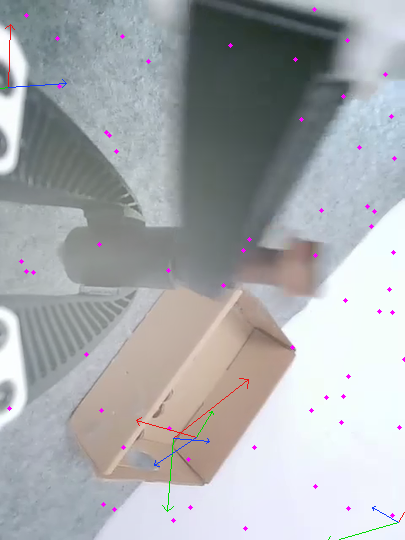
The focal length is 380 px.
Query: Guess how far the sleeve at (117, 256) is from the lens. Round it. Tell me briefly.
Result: Approximately 12 cm.
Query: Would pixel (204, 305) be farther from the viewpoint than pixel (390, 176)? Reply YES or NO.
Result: NO
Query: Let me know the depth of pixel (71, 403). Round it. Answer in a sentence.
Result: It's 34 cm away.
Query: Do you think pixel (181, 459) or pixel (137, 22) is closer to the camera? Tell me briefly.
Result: Going with pixel (137, 22).
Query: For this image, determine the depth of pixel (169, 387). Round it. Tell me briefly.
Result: Somewhere near 31 cm.
